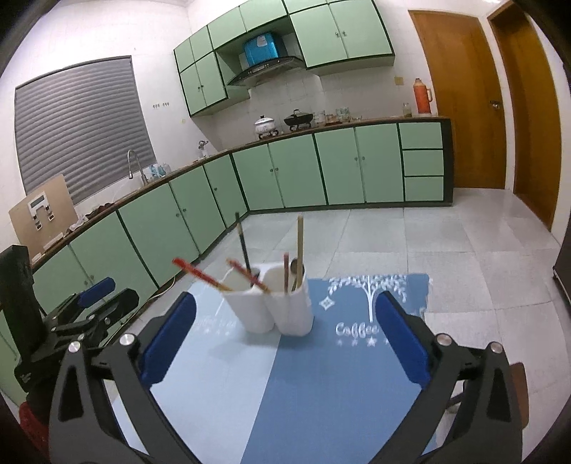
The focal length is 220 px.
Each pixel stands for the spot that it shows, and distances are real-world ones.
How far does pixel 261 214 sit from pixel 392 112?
1.807 m

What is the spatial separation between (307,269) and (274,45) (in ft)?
7.027

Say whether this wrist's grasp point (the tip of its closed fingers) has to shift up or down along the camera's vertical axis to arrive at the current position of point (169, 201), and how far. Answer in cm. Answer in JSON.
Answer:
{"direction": "up", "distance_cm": 28.8}

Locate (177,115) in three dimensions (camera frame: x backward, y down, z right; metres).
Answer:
(-2.082, -1.397, -1.276)

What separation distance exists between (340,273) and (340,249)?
25.3 cm

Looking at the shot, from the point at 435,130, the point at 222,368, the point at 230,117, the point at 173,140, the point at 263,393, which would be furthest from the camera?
the point at 230,117

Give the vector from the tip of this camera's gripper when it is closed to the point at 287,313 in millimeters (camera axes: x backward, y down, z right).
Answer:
(-217, 96, 1)

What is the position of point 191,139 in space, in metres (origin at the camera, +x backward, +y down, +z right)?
(-2.296, -1.136, -1.146)

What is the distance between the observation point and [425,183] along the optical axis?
5.088ft

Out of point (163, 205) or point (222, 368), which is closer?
point (222, 368)

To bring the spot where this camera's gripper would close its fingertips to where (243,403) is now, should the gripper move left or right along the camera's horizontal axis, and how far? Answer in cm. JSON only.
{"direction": "left", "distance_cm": 7.0}

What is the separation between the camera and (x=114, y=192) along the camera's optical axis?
1523 mm

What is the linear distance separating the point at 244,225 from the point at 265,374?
2.024 meters

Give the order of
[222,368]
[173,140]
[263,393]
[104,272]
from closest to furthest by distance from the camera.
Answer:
[263,393]
[222,368]
[104,272]
[173,140]

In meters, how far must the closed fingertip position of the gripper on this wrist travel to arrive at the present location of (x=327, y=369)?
0.260

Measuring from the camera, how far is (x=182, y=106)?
211.2 cm

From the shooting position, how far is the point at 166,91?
6.131ft

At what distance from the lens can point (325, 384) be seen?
277 mm

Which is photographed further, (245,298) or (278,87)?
(278,87)

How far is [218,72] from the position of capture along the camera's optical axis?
5.893 ft

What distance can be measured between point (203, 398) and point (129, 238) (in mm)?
1385

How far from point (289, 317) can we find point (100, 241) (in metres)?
1.407

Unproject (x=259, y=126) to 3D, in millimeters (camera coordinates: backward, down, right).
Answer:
(-2095, -1116, -272)

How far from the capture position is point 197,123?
2.357 metres

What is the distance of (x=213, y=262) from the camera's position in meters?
1.746

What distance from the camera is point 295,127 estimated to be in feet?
6.745

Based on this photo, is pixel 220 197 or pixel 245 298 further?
pixel 220 197
